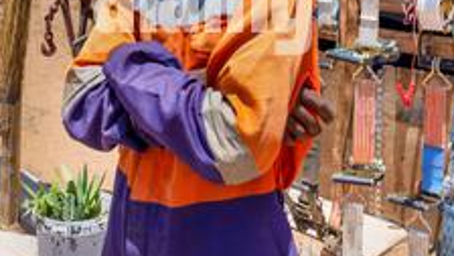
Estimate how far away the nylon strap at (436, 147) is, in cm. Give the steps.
Edge pixels: (437, 83), (432, 196)
Physical size parallel to the image plane ~ 36.0 cm
Size in pixels = sqrt((437 - 432)**2 + (196 - 83)**2) = 113 px
Focal length ~ 700 px
Depth = focal length * physical size / size in pixels = 700 * 36.0 / 113 = 223.0 cm
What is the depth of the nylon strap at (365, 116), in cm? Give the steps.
Edge pixels: (365, 77), (363, 166)
Physical size parallel to the image plane ~ 28.8 cm
Size in pixels = sqrt((365 - 363)**2 + (166 - 77)**2) = 89 px
Depth = focal length * physical size / size in pixels = 700 * 28.8 / 89 = 226.5 cm
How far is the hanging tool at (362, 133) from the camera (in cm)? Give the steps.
Edge pixels: (368, 65), (344, 184)
Physical size parallel to the image plane ~ 39.5 cm
Size in pixels = sqrt((368 - 344)**2 + (184 - 65)**2) = 121 px
Depth = focal length * physical size / size in pixels = 700 * 39.5 / 121 = 228.5 cm
